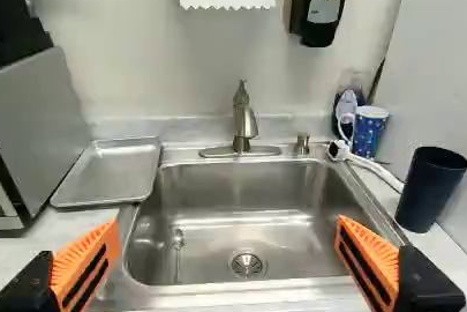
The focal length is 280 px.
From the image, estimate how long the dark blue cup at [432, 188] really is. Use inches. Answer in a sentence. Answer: The longest side of the dark blue cup at [432, 188] is approximately 7.1 inches.
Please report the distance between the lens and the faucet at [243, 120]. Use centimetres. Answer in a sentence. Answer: The z-distance from the camera to the faucet at [243, 120] is 62.6 centimetres.
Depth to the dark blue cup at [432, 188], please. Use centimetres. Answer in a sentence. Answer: The distance from the camera to the dark blue cup at [432, 188] is 52.6 centimetres.
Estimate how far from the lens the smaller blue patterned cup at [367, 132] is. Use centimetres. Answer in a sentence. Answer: Measured from the camera, the smaller blue patterned cup at [367, 132] is 78.1 centimetres away.
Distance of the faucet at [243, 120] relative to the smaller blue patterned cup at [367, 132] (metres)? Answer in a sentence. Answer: From the smaller blue patterned cup at [367, 132] to the faucet at [243, 120] it is 0.393 metres.
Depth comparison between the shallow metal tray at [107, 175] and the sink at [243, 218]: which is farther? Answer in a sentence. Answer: Between the shallow metal tray at [107, 175] and the sink at [243, 218], the more distant from the lens is the sink.
